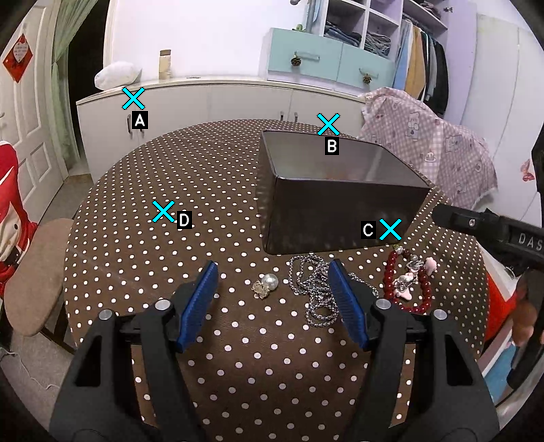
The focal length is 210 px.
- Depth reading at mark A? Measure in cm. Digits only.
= 72.0
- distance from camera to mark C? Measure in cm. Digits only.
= 16.8
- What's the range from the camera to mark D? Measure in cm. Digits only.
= 18.1
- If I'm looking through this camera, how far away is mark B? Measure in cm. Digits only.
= 98.5
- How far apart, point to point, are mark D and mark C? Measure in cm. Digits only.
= 21.1
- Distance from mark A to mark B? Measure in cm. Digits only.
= 98.2
